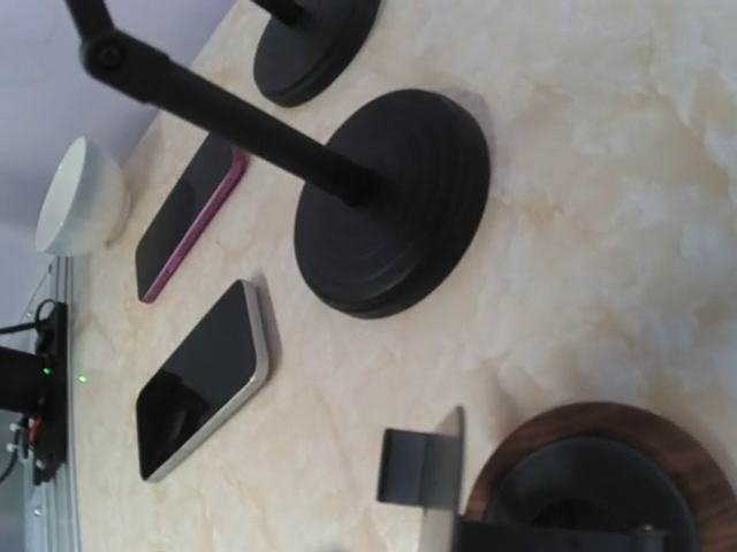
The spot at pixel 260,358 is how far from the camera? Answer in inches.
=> About 11.9 inches.
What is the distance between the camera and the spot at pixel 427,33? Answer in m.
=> 0.300 meters.
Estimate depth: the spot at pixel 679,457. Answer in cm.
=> Looks like 15.0 centimeters.
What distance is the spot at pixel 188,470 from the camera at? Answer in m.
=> 0.339 meters, roughly.
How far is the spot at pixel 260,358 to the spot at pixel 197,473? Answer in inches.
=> ~3.6 inches
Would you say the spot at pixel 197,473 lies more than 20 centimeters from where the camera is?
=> Yes
